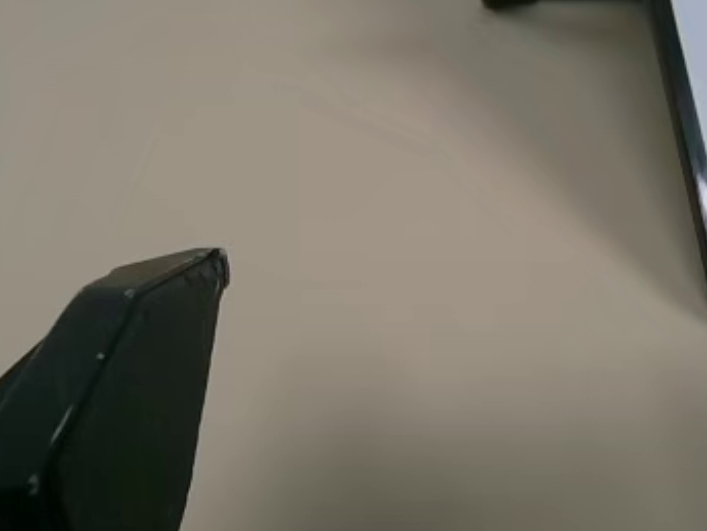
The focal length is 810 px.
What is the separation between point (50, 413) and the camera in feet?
0.217

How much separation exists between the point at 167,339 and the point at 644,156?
184mm

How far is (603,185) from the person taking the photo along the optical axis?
223 mm

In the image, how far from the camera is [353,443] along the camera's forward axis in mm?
153

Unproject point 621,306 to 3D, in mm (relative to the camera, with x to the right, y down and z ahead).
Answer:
(64, 10, 191)

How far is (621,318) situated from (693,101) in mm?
55

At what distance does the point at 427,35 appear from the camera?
27.9 cm

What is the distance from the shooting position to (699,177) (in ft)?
0.593

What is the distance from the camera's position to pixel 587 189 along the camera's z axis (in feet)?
0.728

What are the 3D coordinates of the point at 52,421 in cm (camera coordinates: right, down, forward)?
(-2.3, 1.2, 6.6)

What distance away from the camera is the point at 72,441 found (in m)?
0.065

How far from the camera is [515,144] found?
0.777 feet

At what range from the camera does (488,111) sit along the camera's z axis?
24.9cm

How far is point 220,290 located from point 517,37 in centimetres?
20.6

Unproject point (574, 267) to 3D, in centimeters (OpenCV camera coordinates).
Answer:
(5.6, 0.1, 20.1)
